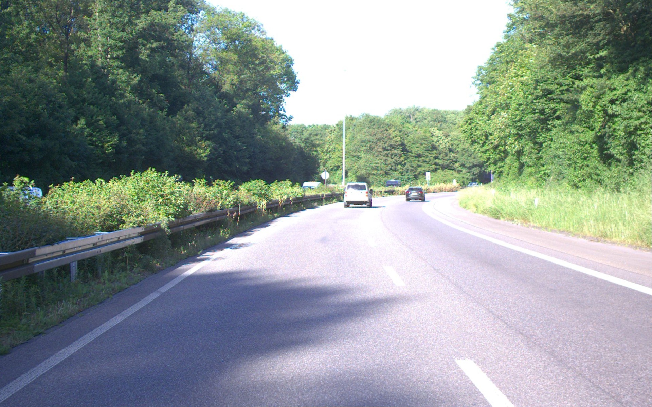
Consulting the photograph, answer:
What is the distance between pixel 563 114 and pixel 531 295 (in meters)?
49.9

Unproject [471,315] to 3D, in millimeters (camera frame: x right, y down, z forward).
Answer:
(1750, 1377, 13833)

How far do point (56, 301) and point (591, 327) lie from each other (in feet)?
20.7

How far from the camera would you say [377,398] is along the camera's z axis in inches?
330

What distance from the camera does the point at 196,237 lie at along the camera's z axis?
92.7ft

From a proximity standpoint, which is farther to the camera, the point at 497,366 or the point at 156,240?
the point at 156,240

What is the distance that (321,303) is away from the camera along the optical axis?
15170mm

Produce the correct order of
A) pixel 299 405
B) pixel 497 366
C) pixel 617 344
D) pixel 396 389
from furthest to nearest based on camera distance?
pixel 617 344
pixel 497 366
pixel 396 389
pixel 299 405

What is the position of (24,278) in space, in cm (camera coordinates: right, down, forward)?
(-329, 86, 1278)

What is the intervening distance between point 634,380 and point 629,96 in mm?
39259

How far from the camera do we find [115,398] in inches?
330

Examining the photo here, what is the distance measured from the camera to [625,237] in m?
32.0

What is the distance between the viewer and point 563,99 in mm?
65085

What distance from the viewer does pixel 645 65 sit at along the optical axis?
46.4 metres

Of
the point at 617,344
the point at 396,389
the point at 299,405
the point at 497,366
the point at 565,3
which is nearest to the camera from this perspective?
the point at 299,405

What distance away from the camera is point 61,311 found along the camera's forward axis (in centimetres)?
1341

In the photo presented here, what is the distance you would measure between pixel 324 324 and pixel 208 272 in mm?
7544

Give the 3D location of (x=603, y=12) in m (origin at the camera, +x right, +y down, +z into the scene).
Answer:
(10.99, -7.31, 45.75)

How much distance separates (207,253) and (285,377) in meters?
15.8

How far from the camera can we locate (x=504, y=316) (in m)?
13.8

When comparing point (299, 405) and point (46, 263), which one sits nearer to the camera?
point (299, 405)

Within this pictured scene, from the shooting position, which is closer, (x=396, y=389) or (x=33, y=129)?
(x=396, y=389)

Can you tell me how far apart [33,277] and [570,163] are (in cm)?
5131
